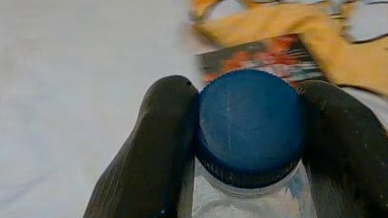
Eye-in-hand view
Q1. How much is the width of the blue cap near [250, 125]?
A1. 2.5 cm.

Q2. From where this photo was taken, how far away is the blue cap near [250, 125]?
A2. 8.5 cm.

